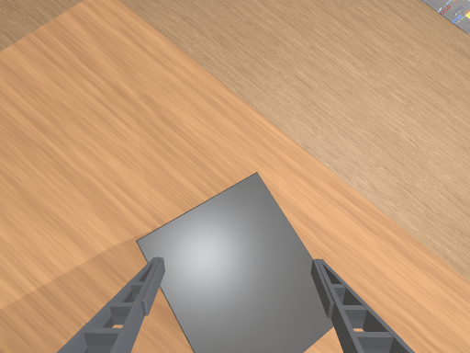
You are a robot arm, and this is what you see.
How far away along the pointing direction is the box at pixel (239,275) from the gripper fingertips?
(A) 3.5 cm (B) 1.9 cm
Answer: A
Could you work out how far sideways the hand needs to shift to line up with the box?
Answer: right by 0.1 cm
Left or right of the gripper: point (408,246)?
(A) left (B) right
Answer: B
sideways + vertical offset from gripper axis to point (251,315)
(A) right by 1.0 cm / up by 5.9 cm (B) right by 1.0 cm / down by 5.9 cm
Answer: B
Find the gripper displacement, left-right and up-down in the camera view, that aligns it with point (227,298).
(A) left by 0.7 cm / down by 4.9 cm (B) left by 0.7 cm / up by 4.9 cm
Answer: A
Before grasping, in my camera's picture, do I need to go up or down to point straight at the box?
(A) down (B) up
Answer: A
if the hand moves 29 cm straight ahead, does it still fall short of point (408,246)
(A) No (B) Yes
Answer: A
